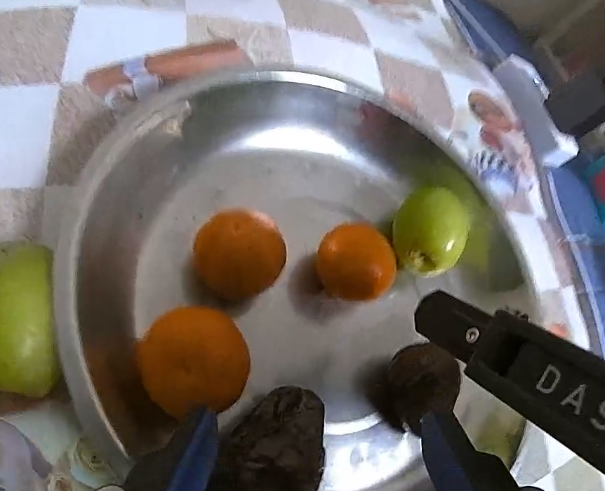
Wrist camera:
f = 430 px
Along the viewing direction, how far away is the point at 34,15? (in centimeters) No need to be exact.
18 cm
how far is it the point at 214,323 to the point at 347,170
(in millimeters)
124 mm
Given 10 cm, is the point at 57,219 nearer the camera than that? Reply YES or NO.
NO
